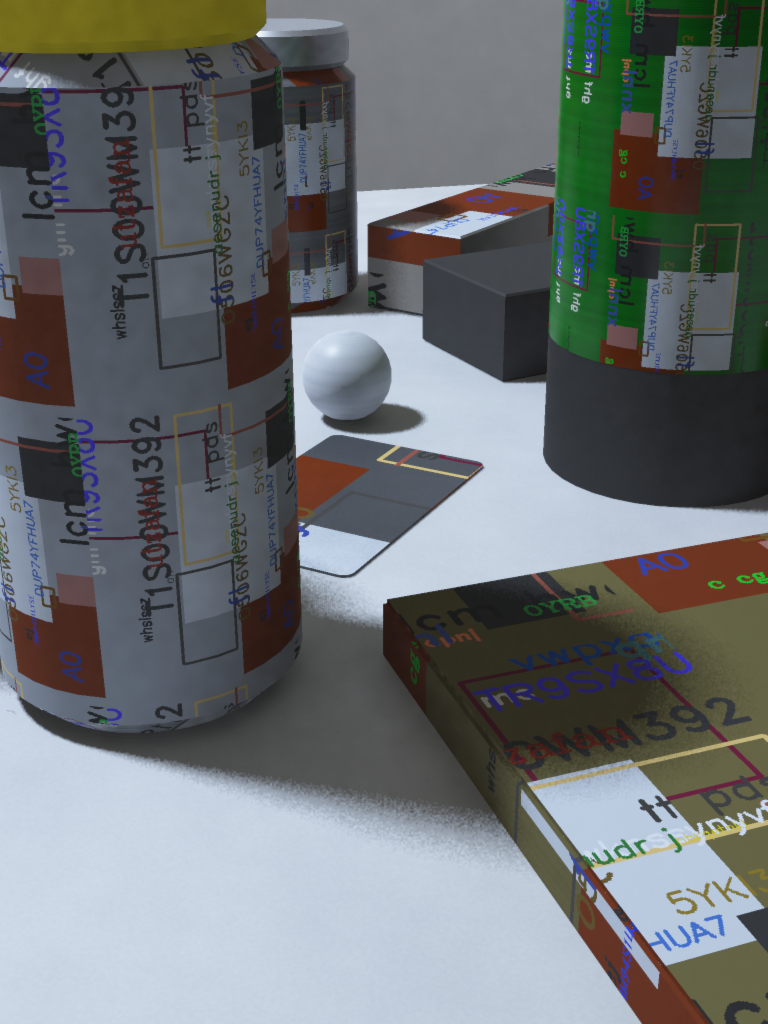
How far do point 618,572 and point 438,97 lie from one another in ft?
9.182

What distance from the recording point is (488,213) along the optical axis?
0.578 meters

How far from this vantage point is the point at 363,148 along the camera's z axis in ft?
10.085

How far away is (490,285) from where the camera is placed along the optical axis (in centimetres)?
48.8

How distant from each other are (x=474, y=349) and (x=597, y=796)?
0.922 feet

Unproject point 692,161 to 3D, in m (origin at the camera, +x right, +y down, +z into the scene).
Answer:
(0.079, -0.090, 0.352)

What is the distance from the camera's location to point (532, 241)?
58.9 centimetres

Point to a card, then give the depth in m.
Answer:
[367,498], 0.397 m

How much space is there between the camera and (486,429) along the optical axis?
449 mm

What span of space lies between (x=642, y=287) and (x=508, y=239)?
210 millimetres

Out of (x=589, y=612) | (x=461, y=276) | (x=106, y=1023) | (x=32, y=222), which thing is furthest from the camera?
(x=461, y=276)

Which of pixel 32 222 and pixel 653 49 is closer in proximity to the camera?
pixel 32 222

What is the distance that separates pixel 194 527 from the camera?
10.50 inches

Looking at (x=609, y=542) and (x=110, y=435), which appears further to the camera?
(x=609, y=542)

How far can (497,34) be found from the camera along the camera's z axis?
287.2 centimetres

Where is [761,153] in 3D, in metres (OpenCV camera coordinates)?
(0.097, -0.092, 0.351)

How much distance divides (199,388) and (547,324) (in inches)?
10.07

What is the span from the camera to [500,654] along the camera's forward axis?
290 millimetres
